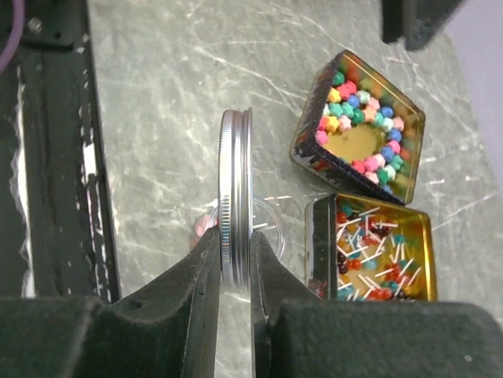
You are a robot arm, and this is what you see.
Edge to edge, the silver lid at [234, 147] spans twelve millimetres.
